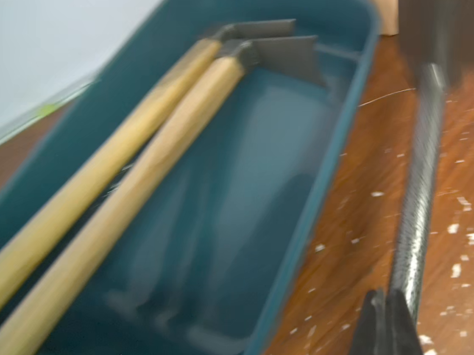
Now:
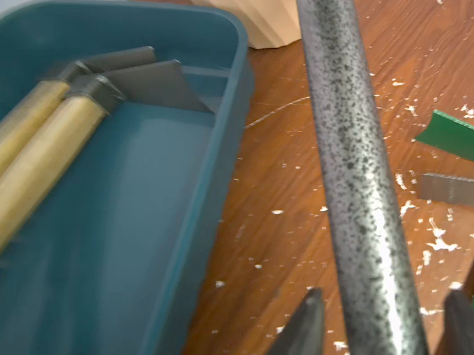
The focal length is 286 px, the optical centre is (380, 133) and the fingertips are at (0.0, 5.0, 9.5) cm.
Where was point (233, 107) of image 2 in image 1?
[360, 88]
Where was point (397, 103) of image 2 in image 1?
out of view
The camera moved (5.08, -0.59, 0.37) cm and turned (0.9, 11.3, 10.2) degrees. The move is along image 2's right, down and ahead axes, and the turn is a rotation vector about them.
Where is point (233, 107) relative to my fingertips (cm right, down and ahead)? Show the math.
Match in image 1: (360, 88)
Lens distortion: small
Corrected for the turn = (360, 88) rotated by (-0.9, -11.3, -10.2) degrees = (295, 101)
Parallax in x = 295 - 233 = 62 px
Pixels from centre = 295 - 380 = -85 px
Depth = (focal length × move right - pixels from centre × move ahead) / parallax = (286 × 5.08 - (-85) × 0.37) / 62 = (1452.88 - (-31.45)) / 62 = 1484.33 / 62 = 23.9 cm
Right of the camera = (x - centre x) × depth / focal length = (233 - 380) × 23.9 / 286 = -12.3 cm
Down from the camera = (y - centre y) × depth / focal length = (107 - 133) × 23.9 / 286 = -2.2 cm
From the fingertips = (right, down, depth) - fingertips = (-12.3, -2.2, 23.9) - (0.0, 5.0, 9.5) = (-12.3, -7.2, 14.4) cm
Between the fingers? no
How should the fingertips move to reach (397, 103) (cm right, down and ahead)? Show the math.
Match in image 1: out of view, so can't triangulate
Depth ≈ 33.3 cm
Right of the camera ≈ 2.1 cm
Down from the camera ≈ -3.3 cm
From the fingertips = (right, down, depth) - fingertips = (2.1, -3.3, 33.3) - (0.0, 5.0, 9.5) = (2.1, -8.3, 23.8) cm
Between the fingers? no
